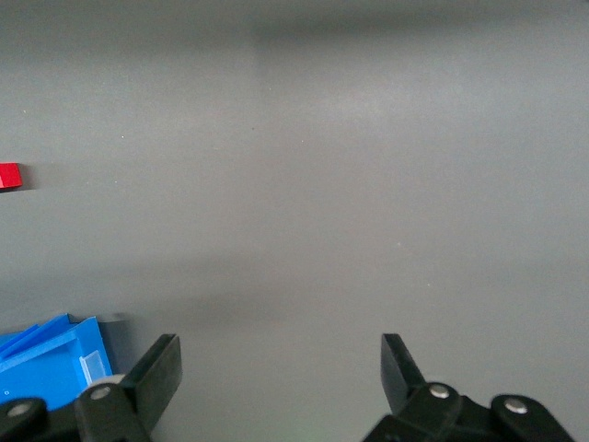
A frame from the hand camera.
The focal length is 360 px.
Of the surface at (x=491, y=25) and the surface at (x=367, y=397), is the latter farther from the camera? (Y/N)
=> Y.
With the surface at (x=42, y=24) as zero, what's the depth of the surface at (x=26, y=324) in centimetres? Roughly is fine.
=> 9
Where along the depth axis is the surface at (x=219, y=75), counting from the camera in centimetres? Roughly is fine.
=> 52
